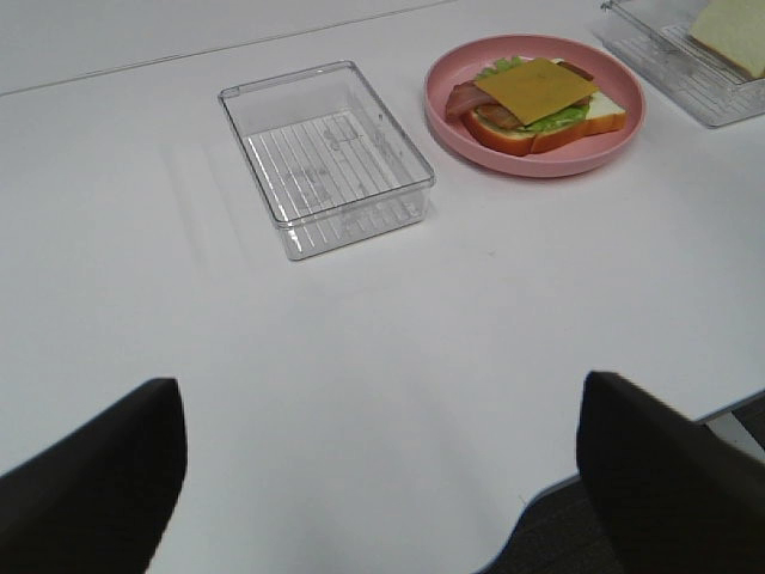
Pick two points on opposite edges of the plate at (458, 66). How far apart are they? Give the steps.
Real span ~ 20.5 cm
Opposite edges: (425, 95), (643, 116)
Span in the image = sqrt((643 - 425)**2 + (116 - 95)**2) = 219 px
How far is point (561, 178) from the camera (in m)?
0.54
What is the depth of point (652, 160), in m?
0.55
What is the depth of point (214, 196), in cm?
52.3
